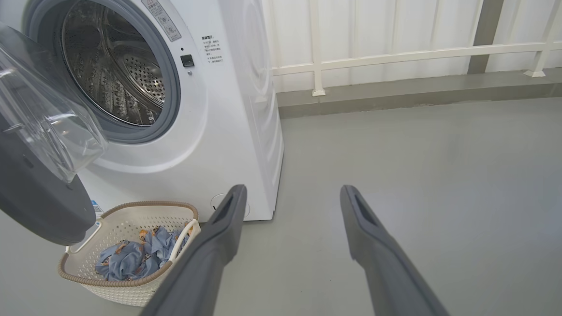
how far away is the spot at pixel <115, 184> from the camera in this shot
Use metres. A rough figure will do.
about 0.64 m
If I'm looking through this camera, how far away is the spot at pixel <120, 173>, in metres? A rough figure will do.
about 0.62 m
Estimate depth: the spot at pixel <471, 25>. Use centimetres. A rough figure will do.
about 109 cm
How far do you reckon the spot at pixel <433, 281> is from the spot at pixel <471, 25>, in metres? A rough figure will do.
about 1.23 m
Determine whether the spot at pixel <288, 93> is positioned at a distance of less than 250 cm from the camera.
yes
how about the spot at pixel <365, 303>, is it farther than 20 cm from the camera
yes
